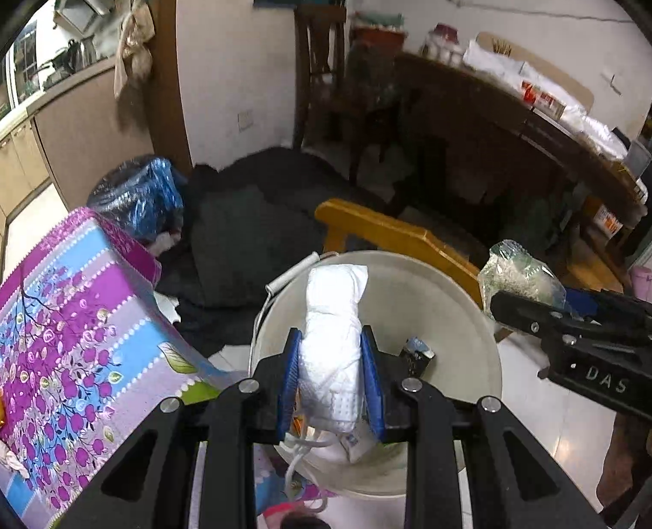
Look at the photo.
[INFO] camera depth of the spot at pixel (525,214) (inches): 36.9
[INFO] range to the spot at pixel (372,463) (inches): 11.3
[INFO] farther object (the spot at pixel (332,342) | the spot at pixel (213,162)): spot at pixel (213,162)
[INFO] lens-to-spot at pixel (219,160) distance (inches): 43.1
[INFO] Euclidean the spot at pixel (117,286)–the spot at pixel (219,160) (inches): 40.1
